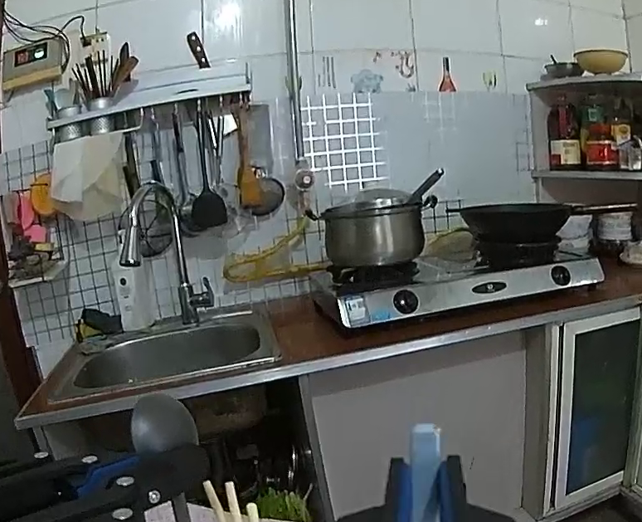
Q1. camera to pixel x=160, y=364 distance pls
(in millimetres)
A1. Roughly 1314 millimetres.

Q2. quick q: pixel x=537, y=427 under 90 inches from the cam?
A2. yes

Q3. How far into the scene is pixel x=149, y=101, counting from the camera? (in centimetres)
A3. It's about 131.3 centimetres away.

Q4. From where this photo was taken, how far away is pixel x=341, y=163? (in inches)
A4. I'd estimate 60.7 inches.

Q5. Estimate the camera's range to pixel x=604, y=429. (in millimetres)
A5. The depth is 1215 millimetres.

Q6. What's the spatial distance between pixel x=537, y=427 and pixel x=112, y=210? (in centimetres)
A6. ~128.4 centimetres

